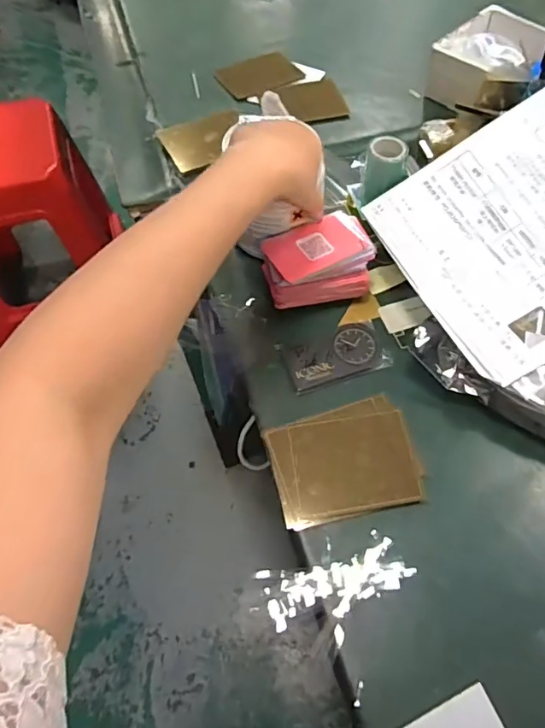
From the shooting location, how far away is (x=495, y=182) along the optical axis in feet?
1.438

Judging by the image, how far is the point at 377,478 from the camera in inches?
15.85

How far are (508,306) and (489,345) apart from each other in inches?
1.71

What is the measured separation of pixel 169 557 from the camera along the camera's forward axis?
1.097 m

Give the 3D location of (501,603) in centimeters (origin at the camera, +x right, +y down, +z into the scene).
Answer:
(16.8, 17.4, 35.5)

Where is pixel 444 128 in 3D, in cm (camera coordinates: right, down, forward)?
(18.6, -25.1, 52.1)

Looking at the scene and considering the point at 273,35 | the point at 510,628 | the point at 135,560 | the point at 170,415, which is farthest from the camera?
the point at 170,415

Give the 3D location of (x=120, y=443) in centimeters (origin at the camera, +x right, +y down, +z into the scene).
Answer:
(-34.6, 18.6, 125.8)

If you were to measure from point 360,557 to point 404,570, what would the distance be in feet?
0.107

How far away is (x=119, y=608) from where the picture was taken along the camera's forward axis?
1057 mm

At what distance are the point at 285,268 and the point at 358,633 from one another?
29.7 cm

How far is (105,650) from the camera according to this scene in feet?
3.332

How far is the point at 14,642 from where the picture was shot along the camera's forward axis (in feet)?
0.585

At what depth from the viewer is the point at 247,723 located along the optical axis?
3.054ft

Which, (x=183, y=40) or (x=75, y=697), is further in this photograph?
(x=75, y=697)

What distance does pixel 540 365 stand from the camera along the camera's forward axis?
388mm

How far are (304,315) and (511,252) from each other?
197 millimetres

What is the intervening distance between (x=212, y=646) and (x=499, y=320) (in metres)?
0.878

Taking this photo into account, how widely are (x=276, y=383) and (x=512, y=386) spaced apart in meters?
0.196

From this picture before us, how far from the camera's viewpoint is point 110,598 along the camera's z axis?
3.506 feet

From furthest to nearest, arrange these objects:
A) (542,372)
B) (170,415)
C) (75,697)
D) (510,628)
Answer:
(170,415) → (75,697) → (542,372) → (510,628)

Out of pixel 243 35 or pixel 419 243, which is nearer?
pixel 419 243

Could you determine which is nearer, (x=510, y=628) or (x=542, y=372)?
(x=510, y=628)
